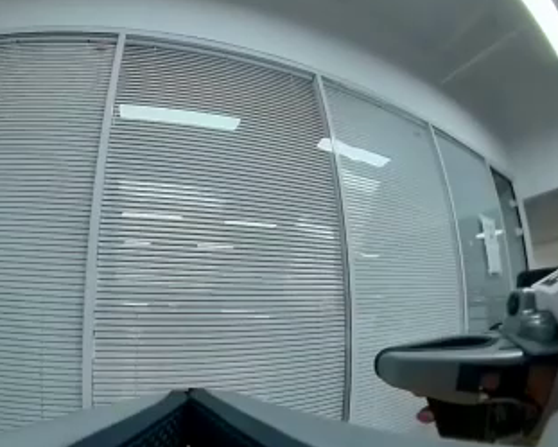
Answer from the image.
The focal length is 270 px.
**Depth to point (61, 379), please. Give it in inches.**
23.7

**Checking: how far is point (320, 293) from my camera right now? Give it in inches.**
46.9

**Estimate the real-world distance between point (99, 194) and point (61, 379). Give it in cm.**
67.8

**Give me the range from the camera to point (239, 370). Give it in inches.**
36.2

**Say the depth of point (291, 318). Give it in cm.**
108.8

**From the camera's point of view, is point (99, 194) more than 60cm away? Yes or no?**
yes

